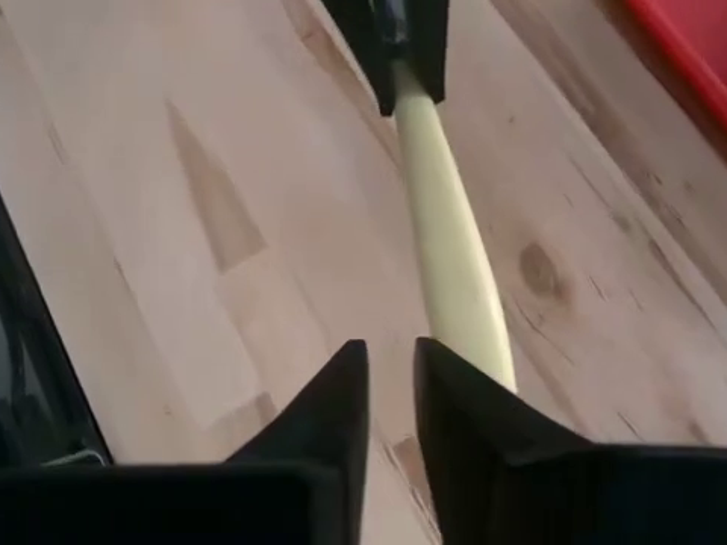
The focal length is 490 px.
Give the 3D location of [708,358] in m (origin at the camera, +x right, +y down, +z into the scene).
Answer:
(0.165, 0.041, 0.241)

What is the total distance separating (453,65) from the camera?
0.281 meters

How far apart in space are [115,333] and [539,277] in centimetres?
23.6

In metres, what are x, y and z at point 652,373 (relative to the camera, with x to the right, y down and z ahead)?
(0.140, 0.049, 0.242)

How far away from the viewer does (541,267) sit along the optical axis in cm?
25.7

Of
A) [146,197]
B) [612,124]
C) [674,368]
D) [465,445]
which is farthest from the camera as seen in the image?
[146,197]

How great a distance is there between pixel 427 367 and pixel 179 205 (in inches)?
9.33

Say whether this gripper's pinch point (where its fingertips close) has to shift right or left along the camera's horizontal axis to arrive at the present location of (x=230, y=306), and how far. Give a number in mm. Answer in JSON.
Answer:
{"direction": "left", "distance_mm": 80}

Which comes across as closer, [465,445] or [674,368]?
[465,445]

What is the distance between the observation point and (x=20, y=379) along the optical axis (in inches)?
10.87

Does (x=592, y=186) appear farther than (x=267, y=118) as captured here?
No

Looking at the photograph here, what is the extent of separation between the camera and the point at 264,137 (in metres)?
0.286

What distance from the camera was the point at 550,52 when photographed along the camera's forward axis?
276 mm

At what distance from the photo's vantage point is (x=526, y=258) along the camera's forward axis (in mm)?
258

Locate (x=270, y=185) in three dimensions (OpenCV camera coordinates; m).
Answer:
(-0.054, -0.050, 0.281)

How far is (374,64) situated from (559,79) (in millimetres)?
172

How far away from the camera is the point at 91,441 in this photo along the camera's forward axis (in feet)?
0.866

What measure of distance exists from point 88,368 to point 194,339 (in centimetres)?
6.7

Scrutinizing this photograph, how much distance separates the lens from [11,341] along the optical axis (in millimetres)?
281

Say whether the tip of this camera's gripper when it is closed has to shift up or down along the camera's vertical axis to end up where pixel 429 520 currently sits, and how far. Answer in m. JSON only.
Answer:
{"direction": "down", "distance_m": 0.103}

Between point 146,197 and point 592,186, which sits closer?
point 592,186

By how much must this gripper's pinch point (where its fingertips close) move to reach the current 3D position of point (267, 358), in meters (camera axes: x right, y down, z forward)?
(-0.058, 0.027, 0.154)

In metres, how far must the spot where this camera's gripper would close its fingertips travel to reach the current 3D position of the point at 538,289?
0.168

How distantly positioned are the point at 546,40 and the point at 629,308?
0.502ft

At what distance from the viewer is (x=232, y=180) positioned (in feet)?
0.931

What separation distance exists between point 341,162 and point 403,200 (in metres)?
0.042

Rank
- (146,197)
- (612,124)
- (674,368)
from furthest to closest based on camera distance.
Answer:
(146,197)
(612,124)
(674,368)
